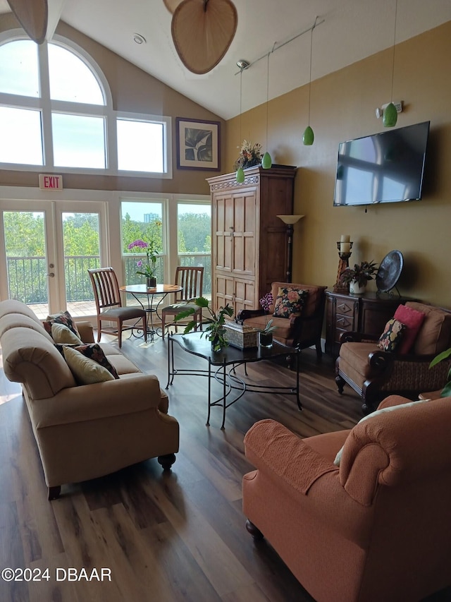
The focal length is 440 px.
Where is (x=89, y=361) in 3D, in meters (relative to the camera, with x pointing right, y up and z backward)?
(-0.81, -0.36, -2.59)

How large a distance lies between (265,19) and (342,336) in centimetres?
333

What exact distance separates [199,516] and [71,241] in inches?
201

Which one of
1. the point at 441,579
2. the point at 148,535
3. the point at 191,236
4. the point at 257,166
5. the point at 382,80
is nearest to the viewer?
the point at 441,579

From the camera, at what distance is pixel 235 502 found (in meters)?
2.43

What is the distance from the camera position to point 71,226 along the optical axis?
6465mm

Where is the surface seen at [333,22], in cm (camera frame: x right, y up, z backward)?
(104, 268, -423)

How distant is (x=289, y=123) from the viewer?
5648 millimetres

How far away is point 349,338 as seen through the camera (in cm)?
407

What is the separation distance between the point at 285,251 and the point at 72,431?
3926mm

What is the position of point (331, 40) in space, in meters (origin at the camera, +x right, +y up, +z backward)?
(1.08, 2.65, -4.48)

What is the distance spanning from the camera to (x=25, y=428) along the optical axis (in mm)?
3324

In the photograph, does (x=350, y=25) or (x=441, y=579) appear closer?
(x=441, y=579)

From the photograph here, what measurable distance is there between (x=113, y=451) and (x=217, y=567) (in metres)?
0.91

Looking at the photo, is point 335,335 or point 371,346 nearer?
point 371,346

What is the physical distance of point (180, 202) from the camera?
7031 millimetres

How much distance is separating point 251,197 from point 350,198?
53.9 inches

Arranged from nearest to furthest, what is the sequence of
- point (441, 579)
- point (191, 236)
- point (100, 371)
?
point (441, 579) → point (100, 371) → point (191, 236)

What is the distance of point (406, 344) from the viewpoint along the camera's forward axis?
360 centimetres

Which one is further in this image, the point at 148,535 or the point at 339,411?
the point at 339,411

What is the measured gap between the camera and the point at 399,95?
4195mm

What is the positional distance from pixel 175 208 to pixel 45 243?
2034 mm

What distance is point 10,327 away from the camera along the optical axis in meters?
2.82
